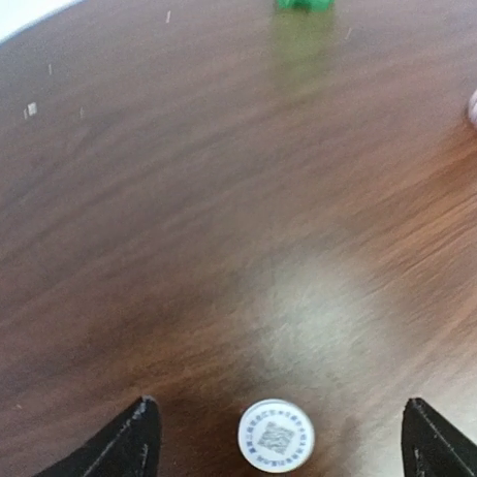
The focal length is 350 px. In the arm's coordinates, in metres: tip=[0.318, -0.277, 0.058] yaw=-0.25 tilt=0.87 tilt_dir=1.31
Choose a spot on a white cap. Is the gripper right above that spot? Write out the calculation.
White cap: at (276, 431)
Going straight down, the gripper lands at: (279, 413)
Offset right in the picture ~ -0.001 m
Offset up in the picture ~ -0.008 m
Picture right, in the arm's axes = (cos(yaw), sin(yaw)) = (cos(-0.25), sin(-0.25)) = (0.969, -0.247)
Picture up, in the arm's axes = (-sin(yaw), cos(yaw)) = (0.247, 0.969)
Move = offset right * picture right + offset up * picture up = -0.001 * (0.969, -0.247) + (-0.008) * (0.247, 0.969) = (-0.003, -0.008) m
Goal = tip + move = (0.318, -0.277) + (-0.003, -0.008) = (0.315, -0.285) m
Length of the move = sqrt((-0.003)**2 + (-0.008)**2) = 0.009 m
Lined up (within 0.02 m)? 0.009 < 0.02, so yes
